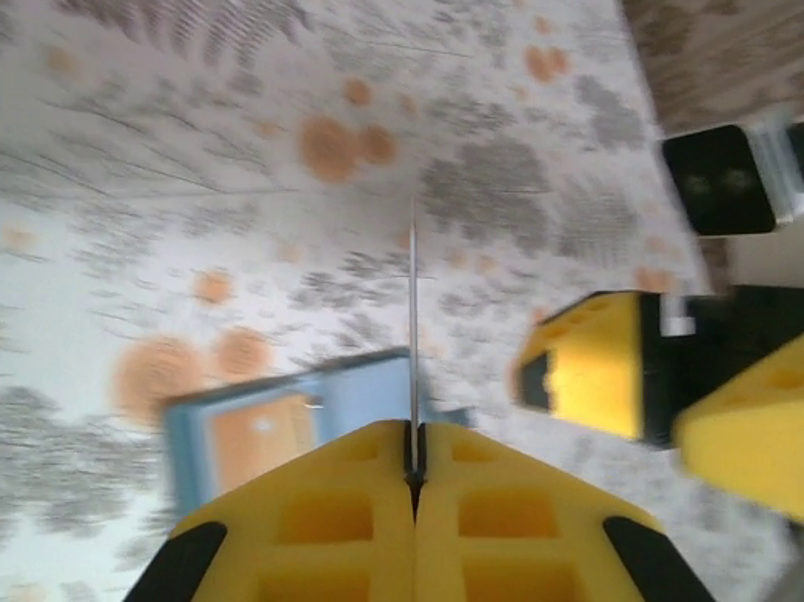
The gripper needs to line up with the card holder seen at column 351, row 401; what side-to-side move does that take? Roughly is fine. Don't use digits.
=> left by three centimetres
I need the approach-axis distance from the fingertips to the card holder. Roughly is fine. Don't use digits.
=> nineteen centimetres
